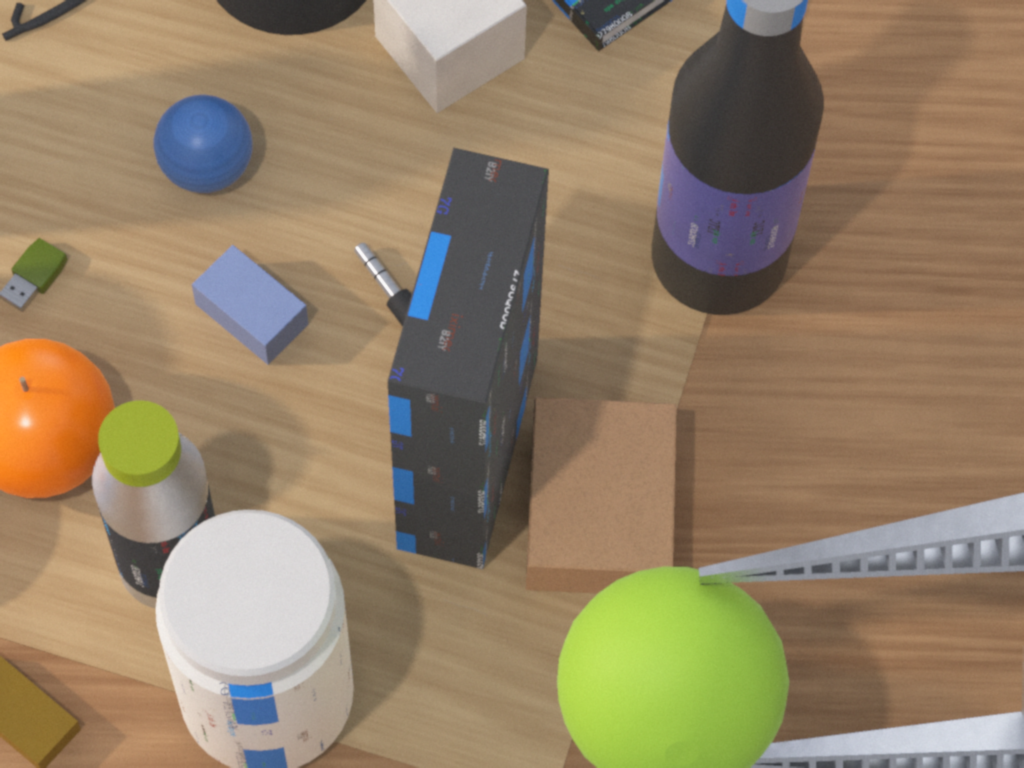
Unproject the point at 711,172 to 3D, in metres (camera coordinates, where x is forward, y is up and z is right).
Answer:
(1.165, 0.083, 0.079)

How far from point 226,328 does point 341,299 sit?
0.051 metres

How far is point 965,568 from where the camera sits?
1.046 m

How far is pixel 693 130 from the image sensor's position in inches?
45.39

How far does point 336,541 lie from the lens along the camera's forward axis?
123.6cm

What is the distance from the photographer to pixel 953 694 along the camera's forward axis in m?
1.215

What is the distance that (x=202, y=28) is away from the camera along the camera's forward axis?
1332 millimetres

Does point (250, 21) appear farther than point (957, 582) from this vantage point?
Yes

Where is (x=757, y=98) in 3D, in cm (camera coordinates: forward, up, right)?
(112.7, 10.9, 9.4)

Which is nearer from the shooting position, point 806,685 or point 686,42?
point 806,685

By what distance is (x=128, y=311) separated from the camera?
1276 mm

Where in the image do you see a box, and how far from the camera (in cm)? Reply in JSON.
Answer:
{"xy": [599, 492], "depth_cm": 121.4}

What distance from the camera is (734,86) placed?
1.126 meters

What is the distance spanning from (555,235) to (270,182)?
0.420 feet

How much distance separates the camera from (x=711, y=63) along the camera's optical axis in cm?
113.2

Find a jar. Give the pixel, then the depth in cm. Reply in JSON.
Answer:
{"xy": [256, 640], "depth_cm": 108.4}

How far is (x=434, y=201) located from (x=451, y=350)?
234 mm

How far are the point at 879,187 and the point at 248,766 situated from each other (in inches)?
15.00

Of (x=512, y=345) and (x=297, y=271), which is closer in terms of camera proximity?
(x=512, y=345)
